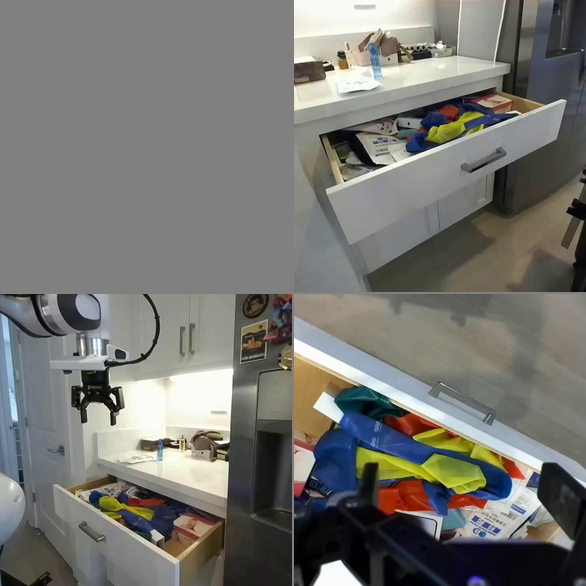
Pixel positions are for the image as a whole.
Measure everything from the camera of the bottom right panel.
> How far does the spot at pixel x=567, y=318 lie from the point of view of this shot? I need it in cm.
Roughly 136 cm.
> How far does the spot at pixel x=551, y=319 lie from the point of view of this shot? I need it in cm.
Roughly 135 cm.
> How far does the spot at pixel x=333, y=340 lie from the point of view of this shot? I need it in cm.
Roughly 55 cm.
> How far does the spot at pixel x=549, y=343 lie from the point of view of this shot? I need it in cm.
Roughly 140 cm.
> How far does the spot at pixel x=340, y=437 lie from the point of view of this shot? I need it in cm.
Roughly 56 cm.
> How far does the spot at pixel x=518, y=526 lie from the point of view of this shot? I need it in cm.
Roughly 74 cm.
